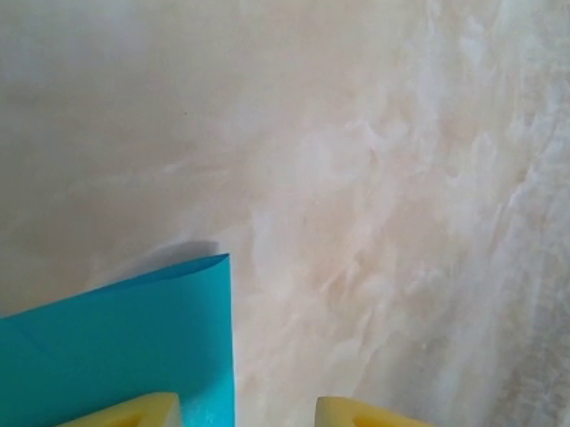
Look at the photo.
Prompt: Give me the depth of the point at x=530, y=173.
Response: 0.255 m.

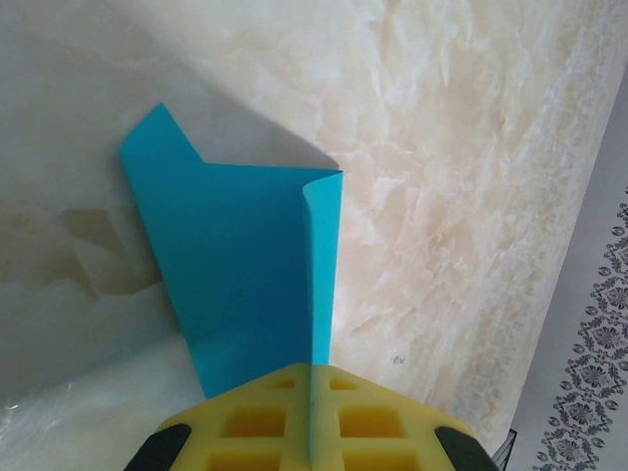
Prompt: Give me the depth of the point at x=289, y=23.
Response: 0.108 m.

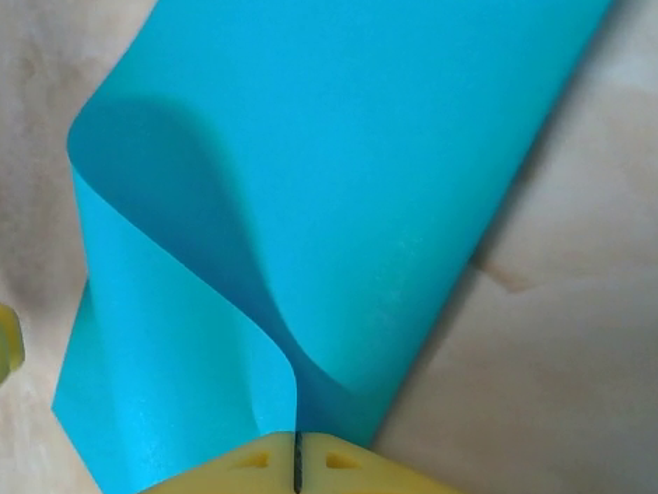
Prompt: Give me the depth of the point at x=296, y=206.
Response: 0.096 m.

